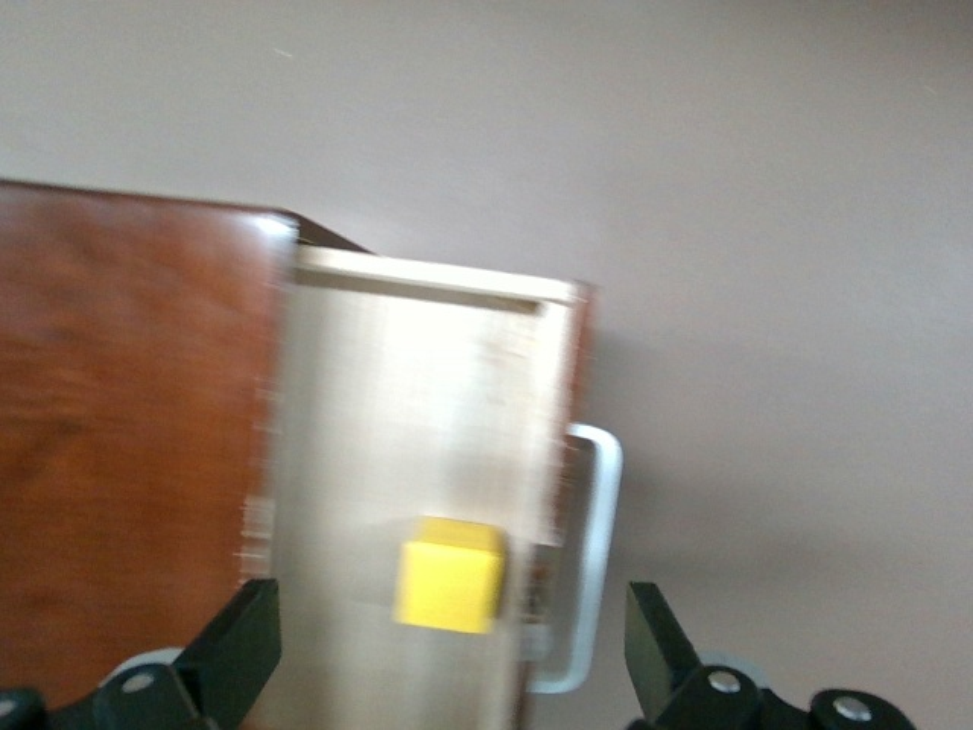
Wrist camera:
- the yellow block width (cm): 5.8
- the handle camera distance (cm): 35.4
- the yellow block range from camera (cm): 33.1
